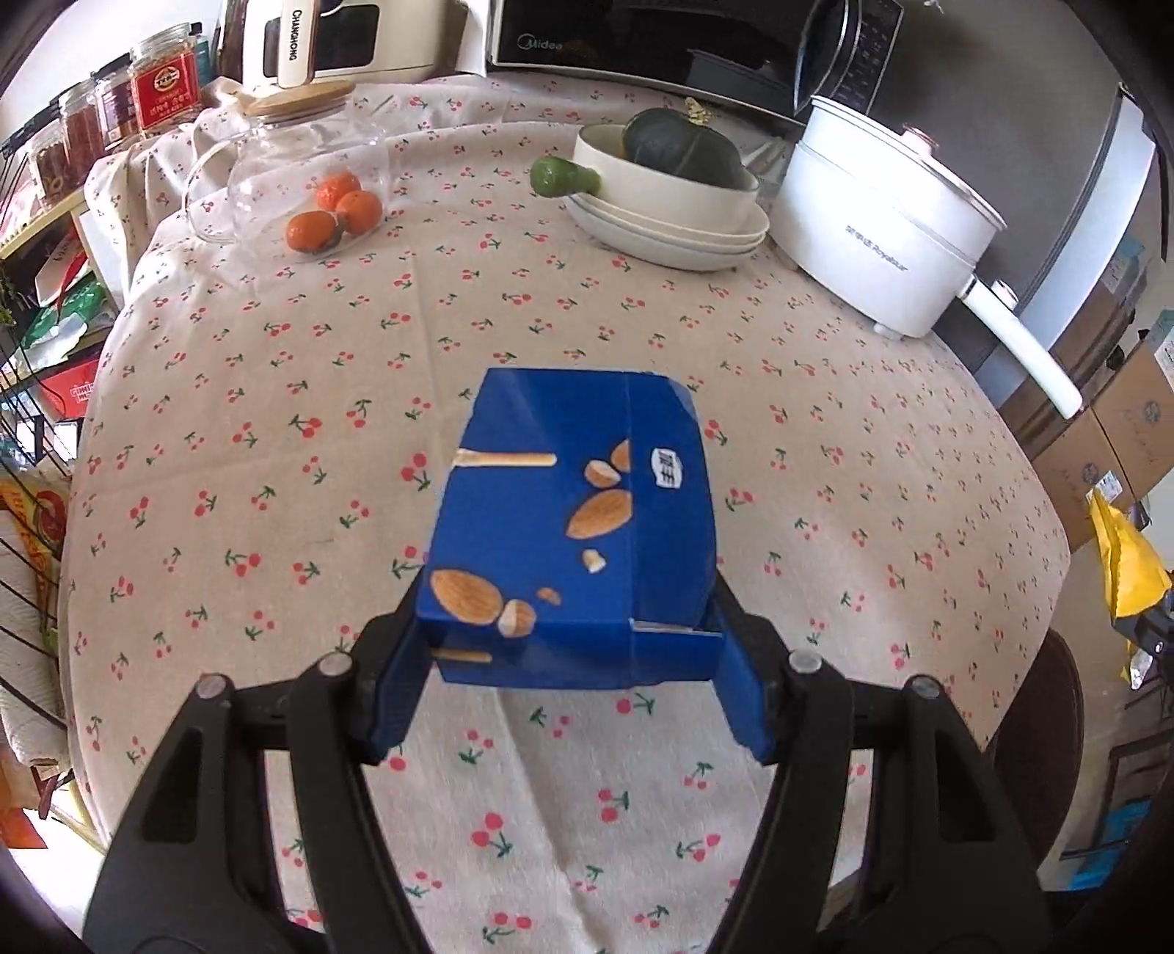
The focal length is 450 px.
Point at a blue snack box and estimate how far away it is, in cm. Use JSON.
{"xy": [572, 568], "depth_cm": 9.8}
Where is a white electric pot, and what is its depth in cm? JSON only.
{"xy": [866, 213], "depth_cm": 27.4}
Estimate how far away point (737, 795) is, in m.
0.13
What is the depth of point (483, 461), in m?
0.12
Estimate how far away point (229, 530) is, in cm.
15.6
